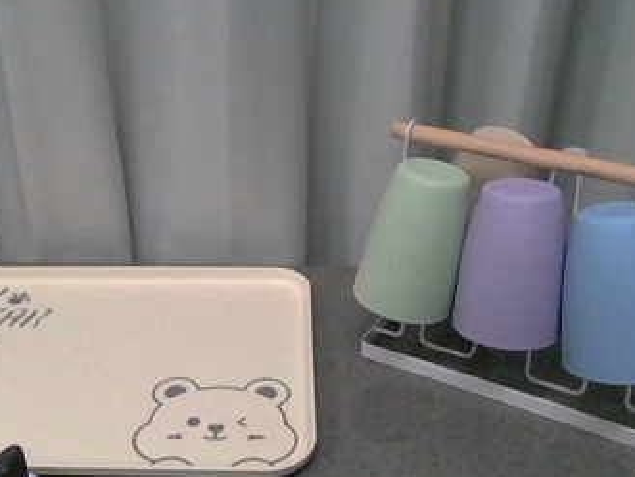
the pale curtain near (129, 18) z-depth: 0.67 m
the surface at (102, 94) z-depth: 0.69 m
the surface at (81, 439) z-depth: 0.53 m
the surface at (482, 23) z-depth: 0.71 m
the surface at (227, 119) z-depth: 0.69 m
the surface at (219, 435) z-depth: 0.54 m
